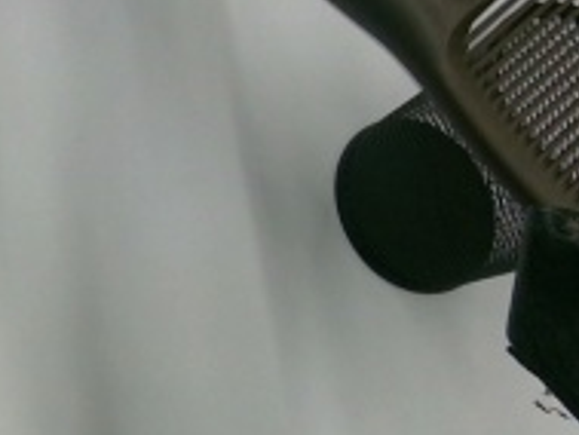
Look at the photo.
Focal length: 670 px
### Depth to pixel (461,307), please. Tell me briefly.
Depth: 31cm.

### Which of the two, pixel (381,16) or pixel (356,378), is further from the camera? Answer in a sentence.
My answer is pixel (356,378).

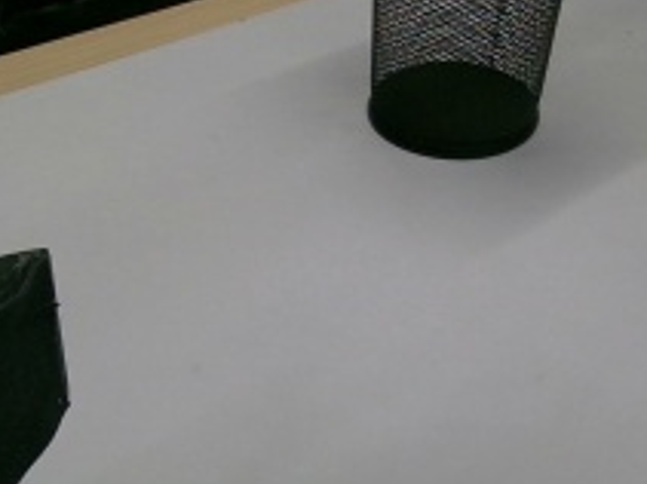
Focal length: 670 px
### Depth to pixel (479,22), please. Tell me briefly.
Depth: 27cm.

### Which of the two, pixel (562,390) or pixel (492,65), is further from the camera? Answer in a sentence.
My answer is pixel (492,65).

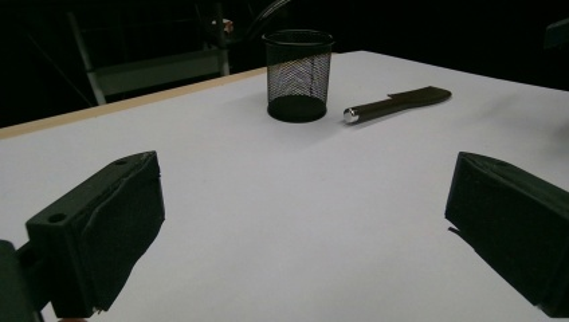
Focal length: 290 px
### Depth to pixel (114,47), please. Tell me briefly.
Depth: 164cm.

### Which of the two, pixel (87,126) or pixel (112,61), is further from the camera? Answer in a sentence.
My answer is pixel (112,61).

